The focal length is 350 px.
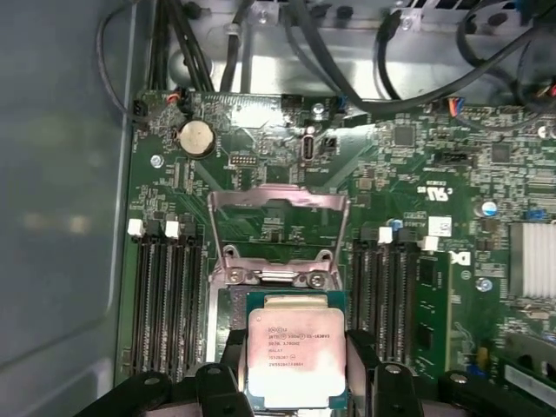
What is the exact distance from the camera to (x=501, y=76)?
0.665 feet

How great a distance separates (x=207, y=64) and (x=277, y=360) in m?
0.184

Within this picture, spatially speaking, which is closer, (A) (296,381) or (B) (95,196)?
(A) (296,381)

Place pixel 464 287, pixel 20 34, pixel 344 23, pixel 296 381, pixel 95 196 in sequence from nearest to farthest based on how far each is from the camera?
pixel 20 34, pixel 296 381, pixel 95 196, pixel 464 287, pixel 344 23

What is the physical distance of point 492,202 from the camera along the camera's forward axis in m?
0.192

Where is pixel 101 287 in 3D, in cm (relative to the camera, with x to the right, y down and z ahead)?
(-9.3, 4.0, 18.3)

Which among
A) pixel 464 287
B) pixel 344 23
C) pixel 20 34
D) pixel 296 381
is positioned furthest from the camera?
pixel 344 23

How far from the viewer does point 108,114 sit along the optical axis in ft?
0.596

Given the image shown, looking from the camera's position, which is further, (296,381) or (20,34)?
(296,381)

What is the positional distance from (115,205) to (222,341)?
0.325ft

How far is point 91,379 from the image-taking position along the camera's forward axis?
0.587 feet

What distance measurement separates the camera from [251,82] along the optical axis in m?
0.223

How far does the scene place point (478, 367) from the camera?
19.0 centimetres

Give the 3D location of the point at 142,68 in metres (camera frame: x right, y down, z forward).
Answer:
(-0.084, -0.091, 0.216)

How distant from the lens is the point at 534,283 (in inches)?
7.43

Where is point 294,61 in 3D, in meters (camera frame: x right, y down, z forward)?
(0.012, -0.098, 0.222)

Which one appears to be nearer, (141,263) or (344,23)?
(141,263)

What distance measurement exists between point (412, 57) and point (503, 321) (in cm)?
17.1

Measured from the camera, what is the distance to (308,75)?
0.221m

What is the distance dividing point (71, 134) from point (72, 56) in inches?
1.33

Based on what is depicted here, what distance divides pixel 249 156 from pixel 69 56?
10.0 centimetres

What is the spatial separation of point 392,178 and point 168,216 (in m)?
0.133

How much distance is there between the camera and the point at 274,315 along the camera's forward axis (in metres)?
0.156
